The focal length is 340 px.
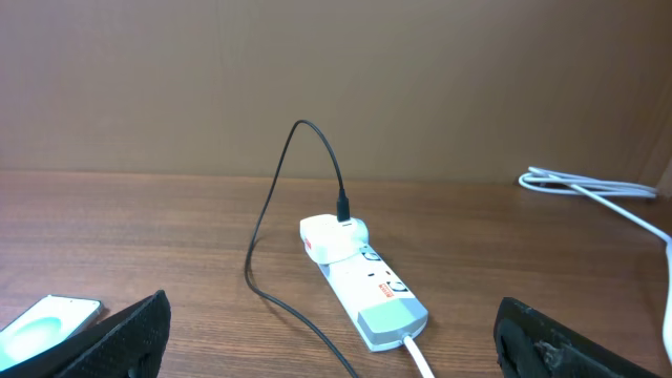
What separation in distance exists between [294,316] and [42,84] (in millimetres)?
634

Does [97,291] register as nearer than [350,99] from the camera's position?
Yes

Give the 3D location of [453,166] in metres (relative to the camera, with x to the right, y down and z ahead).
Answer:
(0.224, -0.040, 0.631)

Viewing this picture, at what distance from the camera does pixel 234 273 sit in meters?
0.394

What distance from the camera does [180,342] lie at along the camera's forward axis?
30.5cm

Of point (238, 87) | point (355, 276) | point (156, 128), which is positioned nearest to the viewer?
point (355, 276)

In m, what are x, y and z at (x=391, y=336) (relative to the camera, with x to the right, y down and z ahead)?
(0.051, 0.128, 0.293)

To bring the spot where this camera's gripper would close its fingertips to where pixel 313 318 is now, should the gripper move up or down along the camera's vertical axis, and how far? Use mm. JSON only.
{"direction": "down", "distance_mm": 93}

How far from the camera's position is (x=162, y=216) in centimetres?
51.3

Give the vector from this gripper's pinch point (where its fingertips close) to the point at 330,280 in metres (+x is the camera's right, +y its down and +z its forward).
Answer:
(-0.002, 0.066, 0.274)

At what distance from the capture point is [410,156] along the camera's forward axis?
24.71 inches

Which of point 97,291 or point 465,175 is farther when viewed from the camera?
point 465,175

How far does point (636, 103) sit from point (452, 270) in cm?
46.4

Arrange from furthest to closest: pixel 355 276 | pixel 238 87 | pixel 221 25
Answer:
pixel 238 87 → pixel 221 25 → pixel 355 276

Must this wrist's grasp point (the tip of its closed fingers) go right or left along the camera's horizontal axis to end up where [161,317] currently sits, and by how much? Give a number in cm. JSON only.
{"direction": "left", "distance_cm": 4.6}

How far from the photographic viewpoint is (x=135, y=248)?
0.438m

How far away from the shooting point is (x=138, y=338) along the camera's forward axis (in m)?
0.079

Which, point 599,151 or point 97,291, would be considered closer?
point 97,291

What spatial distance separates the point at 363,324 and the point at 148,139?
546 millimetres

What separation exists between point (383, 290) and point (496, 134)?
409 millimetres

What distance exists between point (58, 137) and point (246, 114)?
37.4 cm

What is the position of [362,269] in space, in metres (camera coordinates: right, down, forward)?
(0.032, 0.087, 0.363)

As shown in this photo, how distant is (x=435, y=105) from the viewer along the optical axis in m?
0.585

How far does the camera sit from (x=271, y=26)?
1.785ft

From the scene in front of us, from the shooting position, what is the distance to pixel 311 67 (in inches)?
22.39

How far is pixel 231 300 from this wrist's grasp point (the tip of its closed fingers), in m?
0.292

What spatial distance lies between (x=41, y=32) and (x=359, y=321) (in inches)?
27.07
